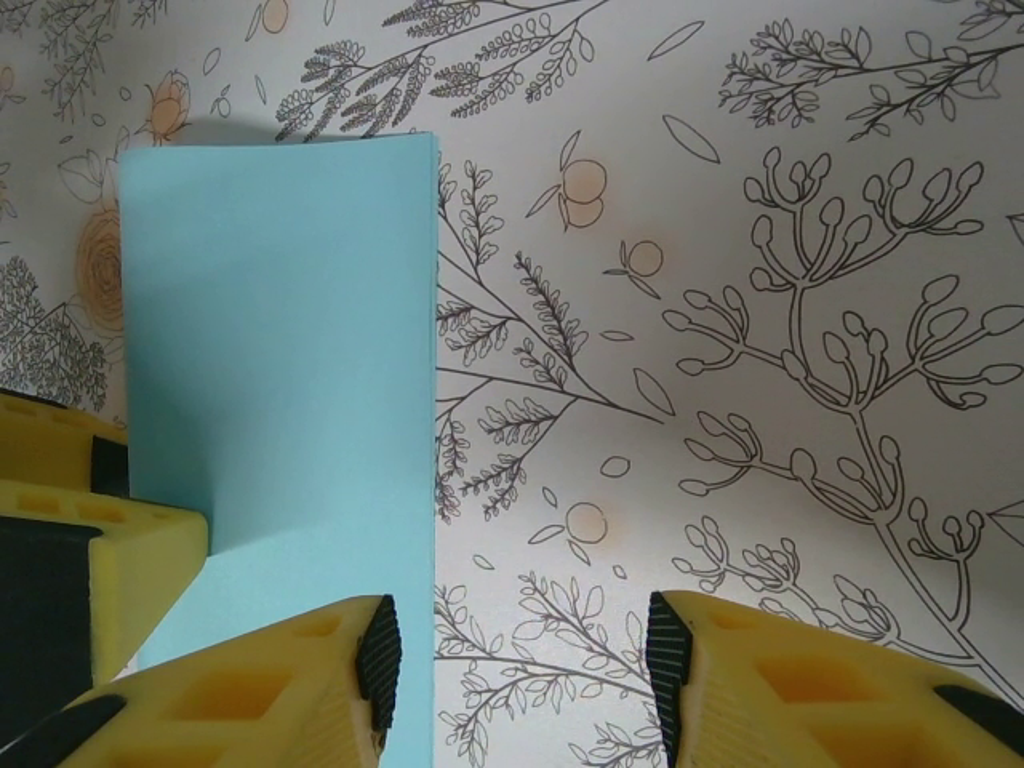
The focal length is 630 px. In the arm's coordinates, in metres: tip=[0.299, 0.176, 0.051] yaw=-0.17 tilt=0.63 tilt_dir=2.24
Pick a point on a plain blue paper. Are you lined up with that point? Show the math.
Plain blue paper: at (279, 268)
Going straight down, the gripper lands at: (613, 549)
Error right in the image ~ -0.081 m
Error up in the image ~ 0.063 m
Image right, in the arm's axes = (cos(yaw), sin(yaw)) = (cos(-0.17), sin(-0.17)) = (0.986, -0.169)
Image up, in the arm's axes = (-sin(yaw), cos(yaw)) = (0.169, 0.986)
Move = error right * image right + error up * image up = -0.081 * (0.986, -0.169) + 0.063 * (0.169, 0.986) = (-0.069, 0.076) m
Goal = tip + move = (0.299, 0.176) + (-0.069, 0.076) = (0.230, 0.252) m
Length of the move = sqrt((-0.069)**2 + 0.076**2) = 0.103 m
Lined up (within 0.02 m)? 0.103 >= 0.02, so no
